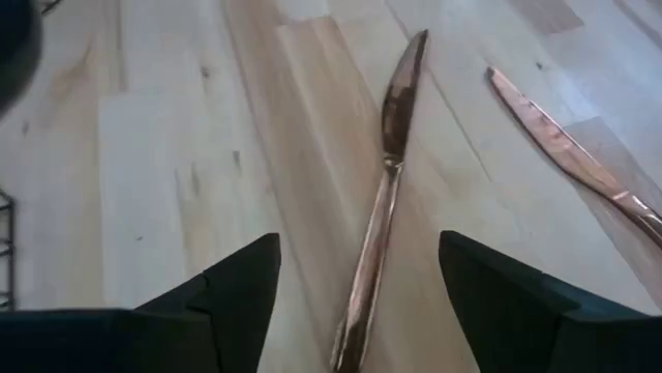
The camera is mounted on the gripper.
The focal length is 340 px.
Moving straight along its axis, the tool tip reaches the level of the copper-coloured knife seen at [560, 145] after 105 mm.
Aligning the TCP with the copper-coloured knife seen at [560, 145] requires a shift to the right.
